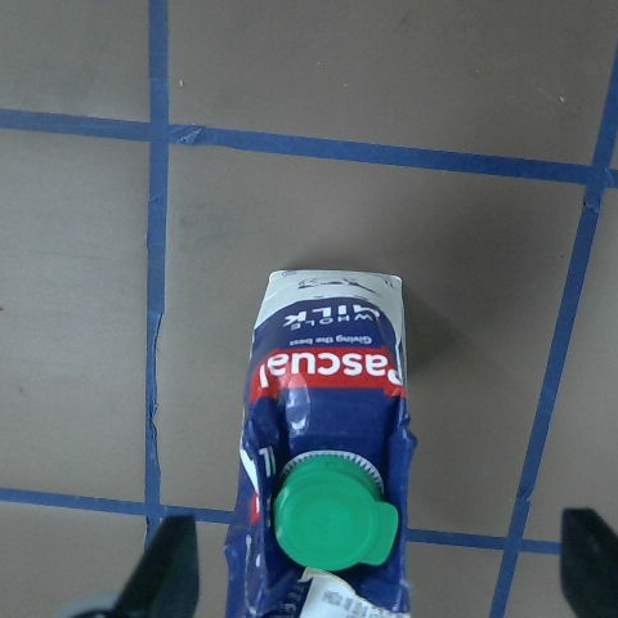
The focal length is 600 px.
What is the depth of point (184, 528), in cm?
13.7
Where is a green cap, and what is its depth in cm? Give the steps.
Location: (335, 524)
Edge pixels: (274, 512), (397, 512)
Size in the image = 397 - 274 = 123 px
Actual size: about 3.4 cm
Depth = focal length * actual size / size in the image = 600 * 3.4 / 123 = 16.6 cm
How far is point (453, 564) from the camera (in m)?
0.399
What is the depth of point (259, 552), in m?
0.172
